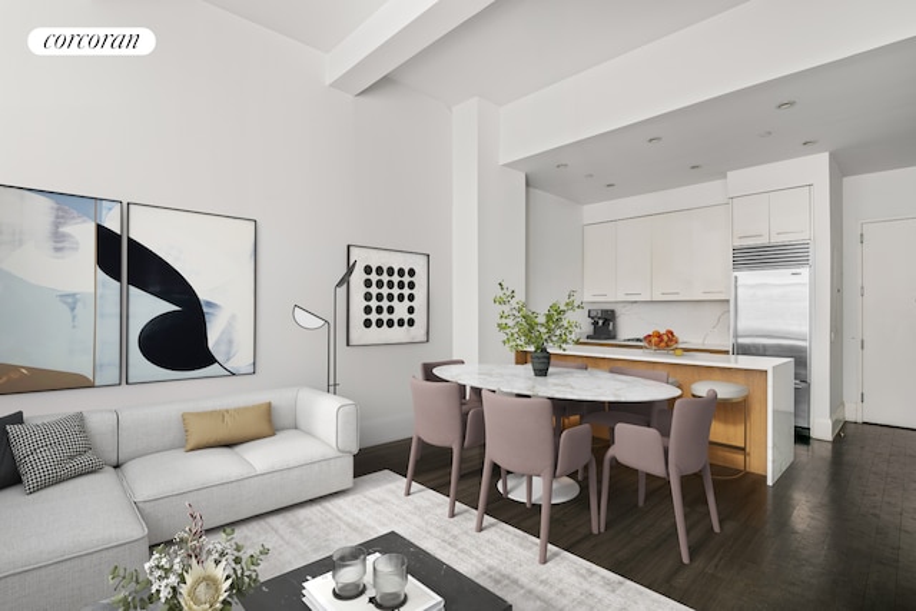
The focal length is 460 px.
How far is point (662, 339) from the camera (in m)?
3.947
